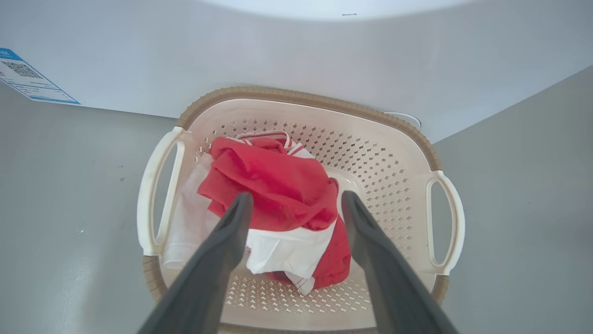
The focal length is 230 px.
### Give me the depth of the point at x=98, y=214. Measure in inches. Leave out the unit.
11.9

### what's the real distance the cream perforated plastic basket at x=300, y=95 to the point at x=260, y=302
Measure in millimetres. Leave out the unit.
225

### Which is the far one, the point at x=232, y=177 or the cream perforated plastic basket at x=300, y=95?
cream perforated plastic basket at x=300, y=95

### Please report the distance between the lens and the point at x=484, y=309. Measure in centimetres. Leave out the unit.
45.2

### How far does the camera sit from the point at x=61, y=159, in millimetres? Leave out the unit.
297

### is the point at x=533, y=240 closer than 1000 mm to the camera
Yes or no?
yes

